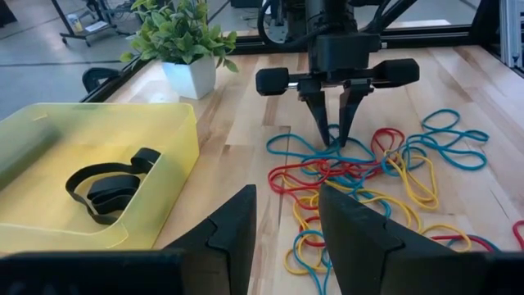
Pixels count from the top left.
jaw tip to the translucent yellow bin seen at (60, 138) distance: 0.425 metres.
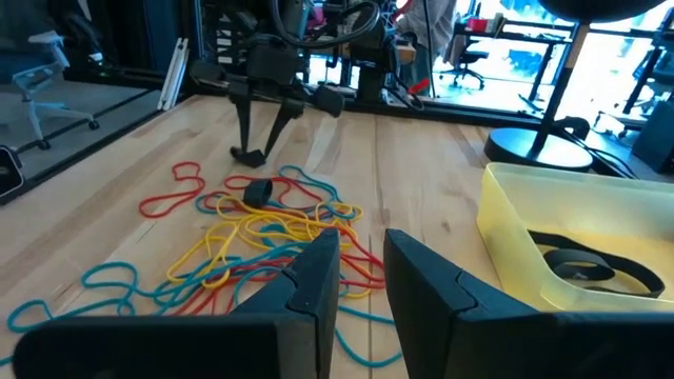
jaw tip to the translucent yellow bin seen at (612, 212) distance: 0.404 metres.
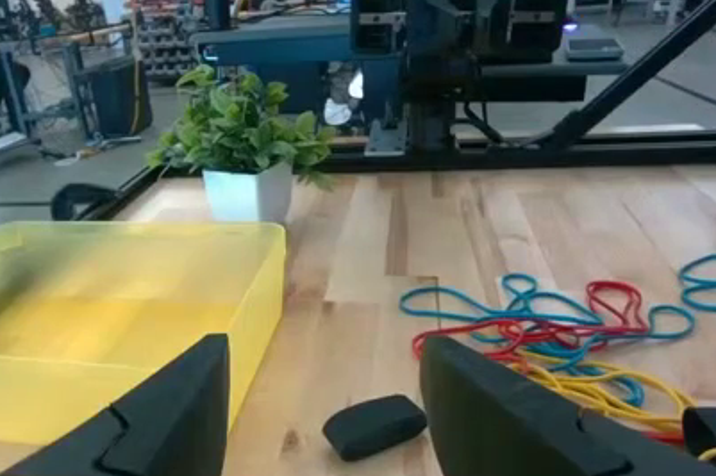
jaw tip to the translucent yellow bin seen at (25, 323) distance: 0.375 metres.
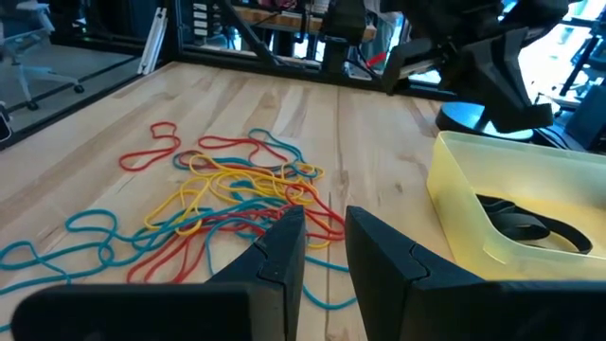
jaw tip to the translucent yellow bin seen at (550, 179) distance: 0.406 metres.
